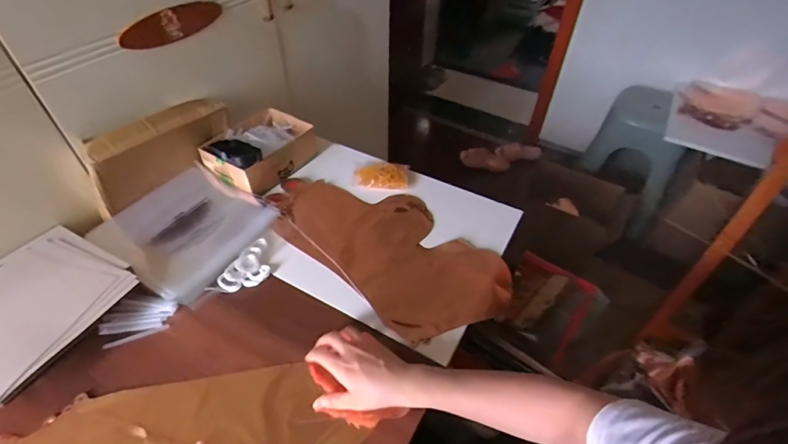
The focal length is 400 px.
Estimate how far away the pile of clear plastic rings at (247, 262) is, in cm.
61.9
